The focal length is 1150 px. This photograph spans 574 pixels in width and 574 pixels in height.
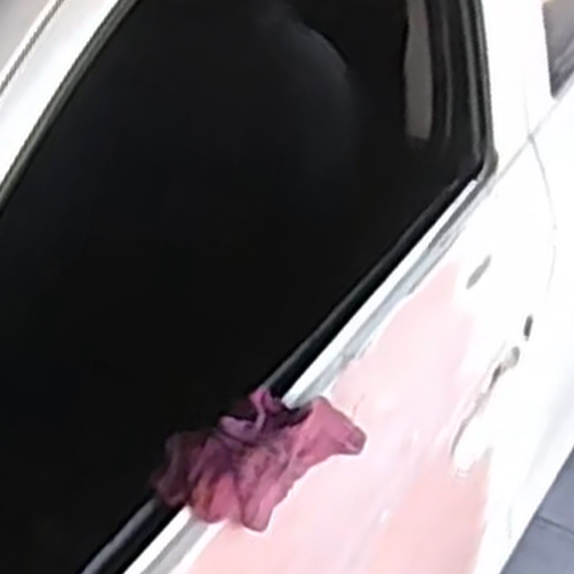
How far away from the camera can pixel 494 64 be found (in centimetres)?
123.3

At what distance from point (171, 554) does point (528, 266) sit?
595mm

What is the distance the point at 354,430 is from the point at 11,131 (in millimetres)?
426

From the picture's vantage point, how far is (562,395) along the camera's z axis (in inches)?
62.89

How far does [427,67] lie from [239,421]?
539 millimetres

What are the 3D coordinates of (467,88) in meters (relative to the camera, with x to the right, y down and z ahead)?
(0.193, -0.213, 1.252)

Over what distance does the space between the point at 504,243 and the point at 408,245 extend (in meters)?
0.14

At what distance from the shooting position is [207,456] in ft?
2.88

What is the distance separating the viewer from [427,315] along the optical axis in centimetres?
112.0

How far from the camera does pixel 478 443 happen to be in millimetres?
1282

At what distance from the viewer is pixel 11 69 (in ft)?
2.35

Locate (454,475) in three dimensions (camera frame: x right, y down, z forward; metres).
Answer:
(0.177, 0.200, 1.238)

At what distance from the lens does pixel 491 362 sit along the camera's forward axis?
1.25m

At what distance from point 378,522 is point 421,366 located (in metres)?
0.15

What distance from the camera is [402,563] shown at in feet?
3.84

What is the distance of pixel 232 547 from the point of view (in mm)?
888

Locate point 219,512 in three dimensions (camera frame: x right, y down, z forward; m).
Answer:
(-0.051, 0.171, 0.872)
